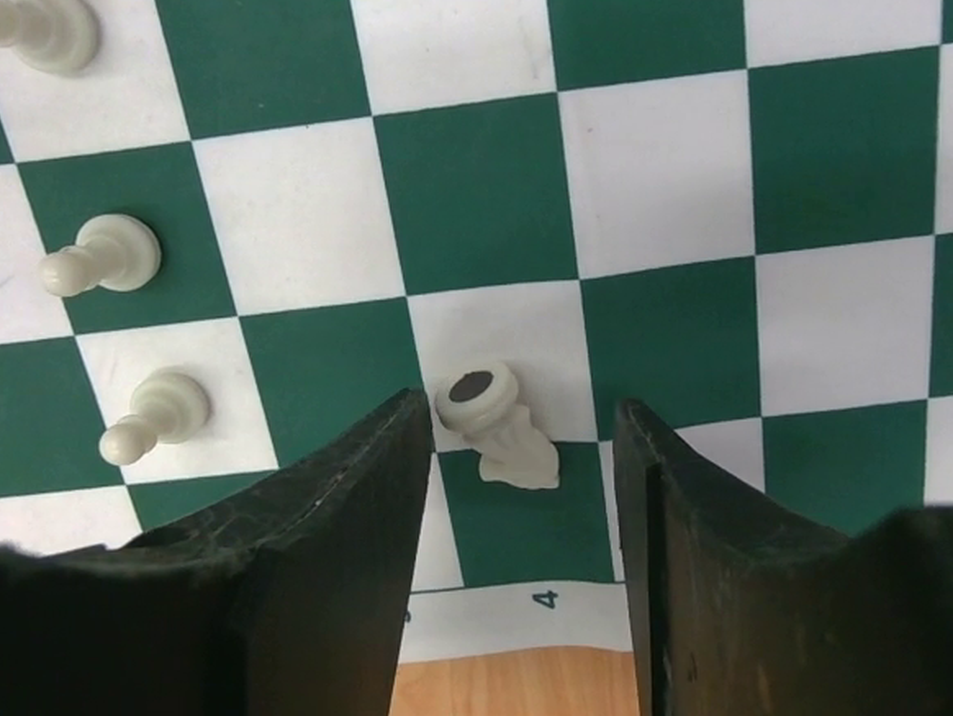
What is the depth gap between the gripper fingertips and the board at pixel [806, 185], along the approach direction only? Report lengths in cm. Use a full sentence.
The axial distance from the jaws to the board at pixel [806, 185] is 3.1 centimetres.
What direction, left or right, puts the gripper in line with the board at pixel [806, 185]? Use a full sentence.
From the hand's current position, the board at pixel [806, 185] is to the right.
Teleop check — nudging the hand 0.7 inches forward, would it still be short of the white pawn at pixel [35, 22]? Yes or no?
Yes.
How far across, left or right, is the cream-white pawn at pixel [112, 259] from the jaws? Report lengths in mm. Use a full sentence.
The left-right offset of the cream-white pawn at pixel [112, 259] with respect to the end effector is 80 millimetres left.
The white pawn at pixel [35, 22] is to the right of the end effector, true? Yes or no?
No.
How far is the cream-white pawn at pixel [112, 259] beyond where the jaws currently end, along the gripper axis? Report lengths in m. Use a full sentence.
Along the gripper's pointing direction, the cream-white pawn at pixel [112, 259] lies ahead of the fingertips by 0.016 metres.
